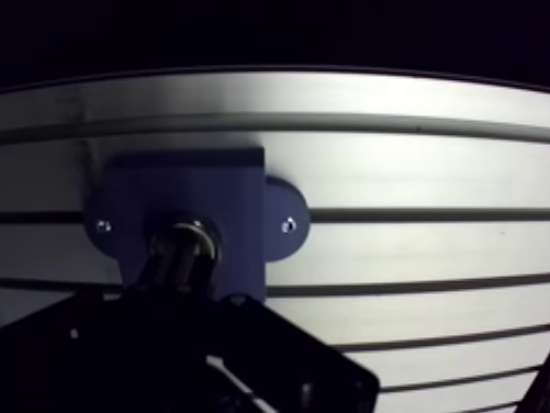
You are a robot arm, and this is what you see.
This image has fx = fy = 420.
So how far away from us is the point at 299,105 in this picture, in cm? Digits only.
19.1
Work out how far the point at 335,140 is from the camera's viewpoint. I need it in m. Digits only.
0.200
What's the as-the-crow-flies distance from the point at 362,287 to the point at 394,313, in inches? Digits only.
1.2
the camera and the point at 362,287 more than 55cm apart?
no
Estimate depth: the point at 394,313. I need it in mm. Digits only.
252
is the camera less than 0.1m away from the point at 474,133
no
